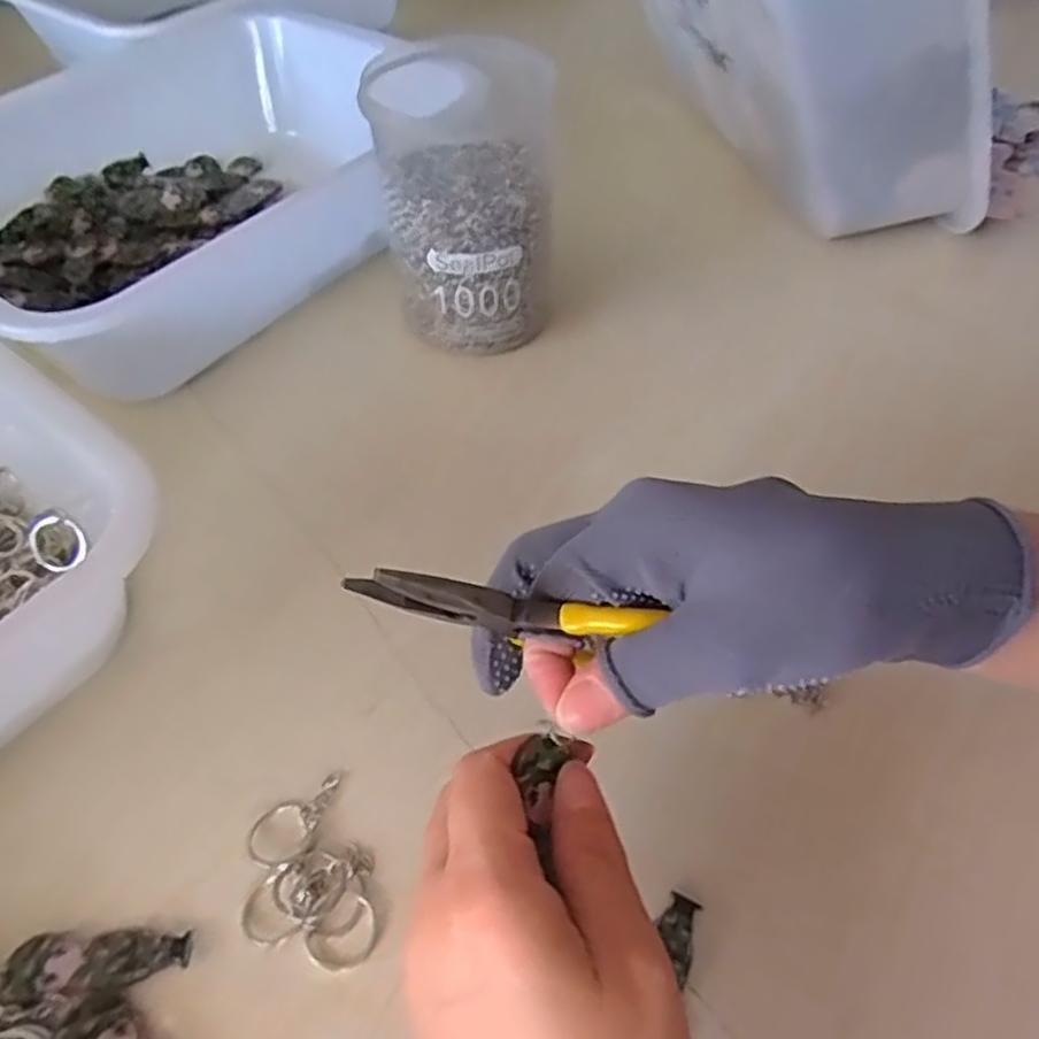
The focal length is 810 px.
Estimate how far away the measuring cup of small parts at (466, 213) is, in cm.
43.0
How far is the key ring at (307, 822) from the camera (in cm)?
29.7
